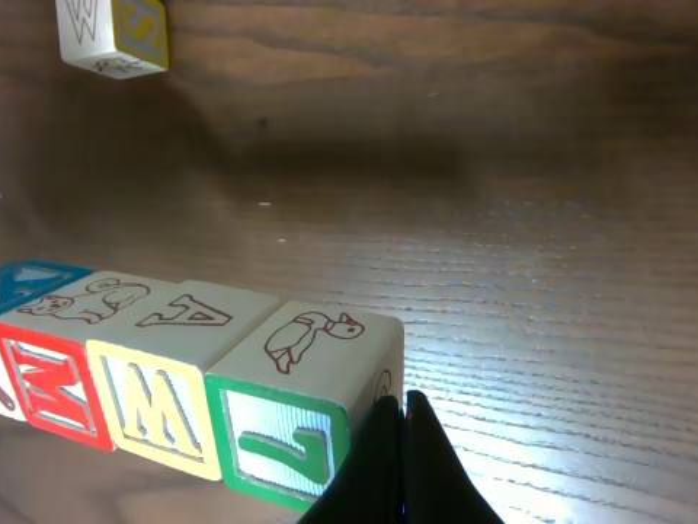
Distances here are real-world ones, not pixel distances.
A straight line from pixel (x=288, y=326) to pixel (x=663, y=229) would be 13.1 centimeters long.
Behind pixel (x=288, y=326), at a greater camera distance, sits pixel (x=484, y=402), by 7.6 centimeters.
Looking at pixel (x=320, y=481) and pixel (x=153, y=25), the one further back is pixel (x=153, y=25).
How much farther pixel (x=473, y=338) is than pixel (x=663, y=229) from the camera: 2.9 centimeters.
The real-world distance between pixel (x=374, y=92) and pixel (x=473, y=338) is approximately 10.5 centimeters.
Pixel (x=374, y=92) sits 18.7 centimeters from the camera.
